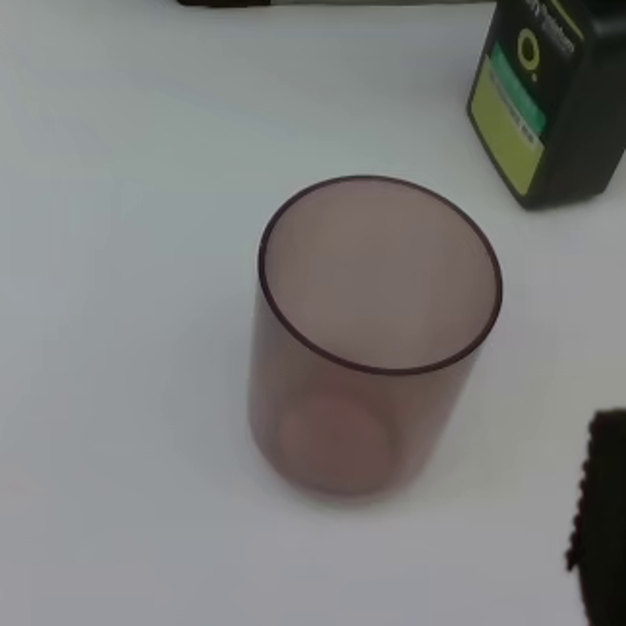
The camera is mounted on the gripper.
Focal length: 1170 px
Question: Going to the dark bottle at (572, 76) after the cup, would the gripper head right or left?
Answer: right

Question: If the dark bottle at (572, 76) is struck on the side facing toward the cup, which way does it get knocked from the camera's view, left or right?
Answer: right

